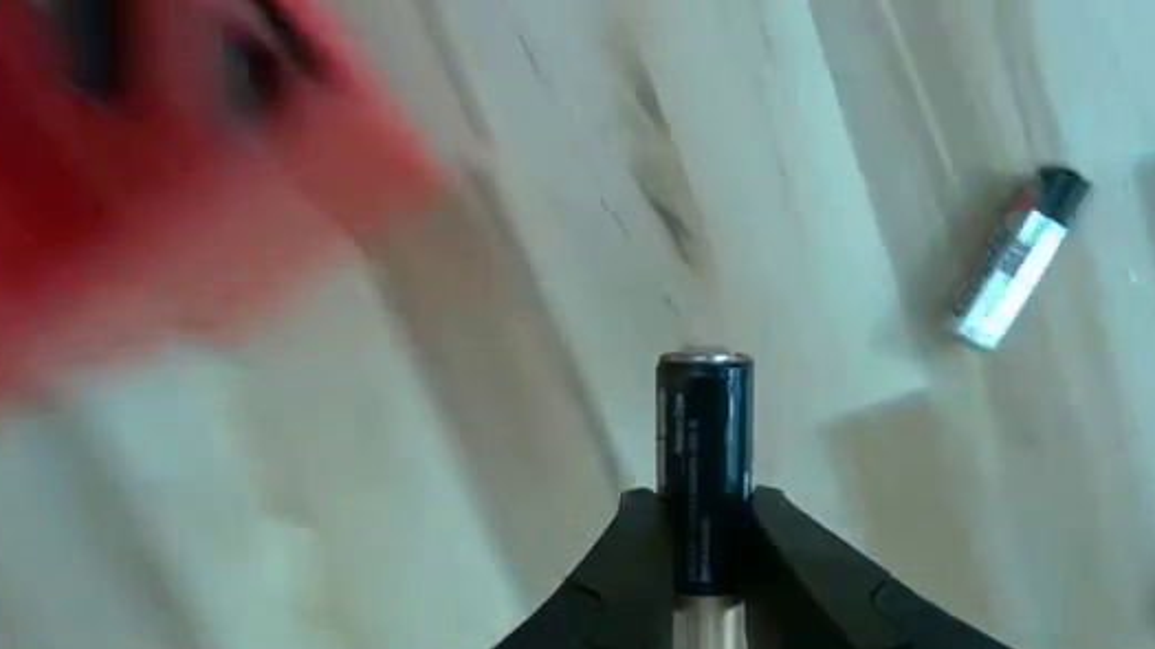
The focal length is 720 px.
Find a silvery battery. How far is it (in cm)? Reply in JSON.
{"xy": [1028, 238], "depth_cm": 18.4}
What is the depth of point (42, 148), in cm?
18.5
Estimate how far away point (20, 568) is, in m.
0.204
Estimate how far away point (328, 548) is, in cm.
20.5
